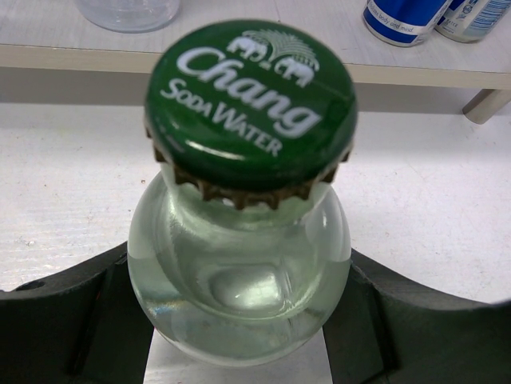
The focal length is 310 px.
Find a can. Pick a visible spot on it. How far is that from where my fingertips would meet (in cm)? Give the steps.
Where the fingertips would meet: pixel (241, 231), depth ≈ 14.9 cm
Can: pixel (402, 23), depth ≈ 21.1 cm
Ahead = object depth - fingertip depth = 21.1 - 14.9 = 6.2 cm
Right of the fingertips ≈ 10.7 cm
Down from the fingertips ≈ -13.4 cm
Straight-line distance = √(ahead² + right² + down²) = √(6.2² + 10.7² + (-13.4)²) = 18.2 cm
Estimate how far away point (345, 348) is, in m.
0.096
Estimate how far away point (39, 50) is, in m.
0.175
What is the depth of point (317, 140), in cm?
5.6
